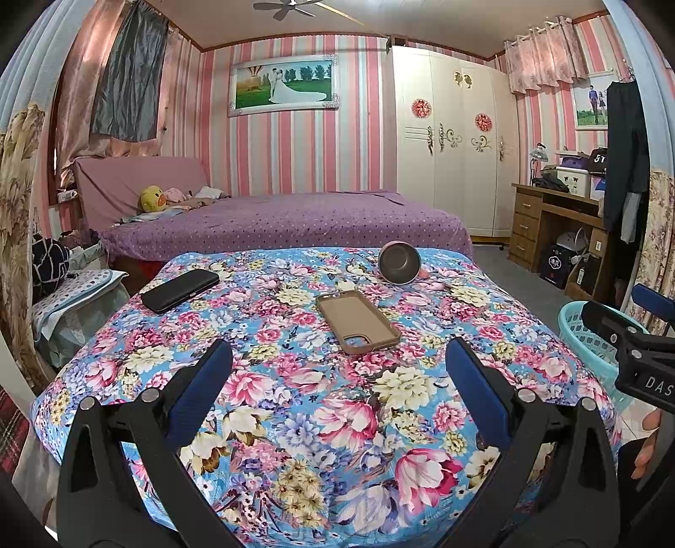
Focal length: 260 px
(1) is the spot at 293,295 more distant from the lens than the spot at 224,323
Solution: yep
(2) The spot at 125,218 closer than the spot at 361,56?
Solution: yep
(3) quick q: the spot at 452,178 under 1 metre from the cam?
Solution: nope
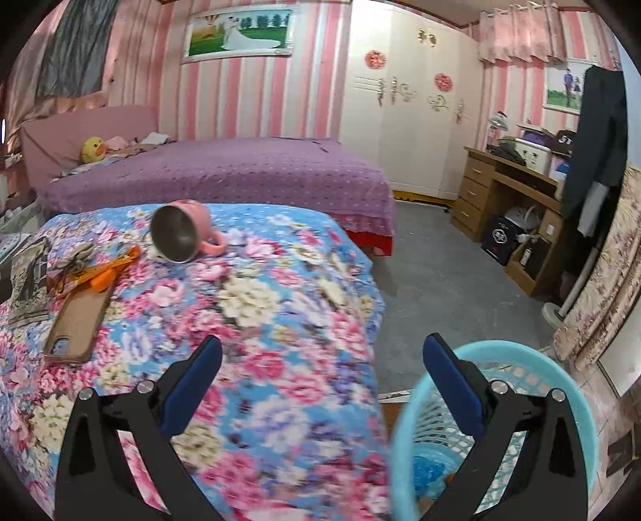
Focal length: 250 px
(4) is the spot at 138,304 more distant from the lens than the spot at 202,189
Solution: nope
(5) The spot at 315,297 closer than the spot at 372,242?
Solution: yep
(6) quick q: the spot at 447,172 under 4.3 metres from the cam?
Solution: yep
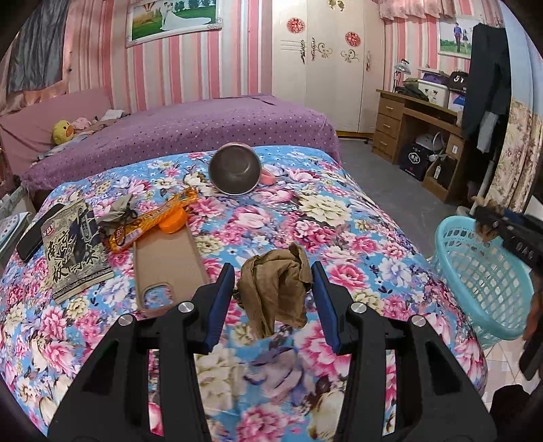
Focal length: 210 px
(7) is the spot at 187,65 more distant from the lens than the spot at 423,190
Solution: yep
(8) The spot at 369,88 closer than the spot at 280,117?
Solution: nope
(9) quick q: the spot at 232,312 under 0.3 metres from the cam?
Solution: yep
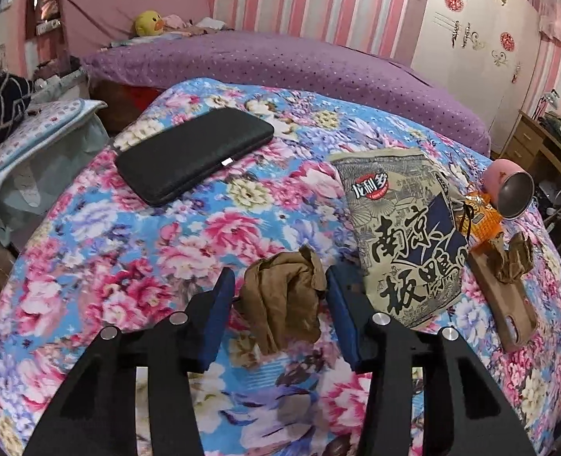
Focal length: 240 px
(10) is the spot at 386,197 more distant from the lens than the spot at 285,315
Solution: yep
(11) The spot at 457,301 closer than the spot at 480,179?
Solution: yep
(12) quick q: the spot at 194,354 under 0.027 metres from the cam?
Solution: nope
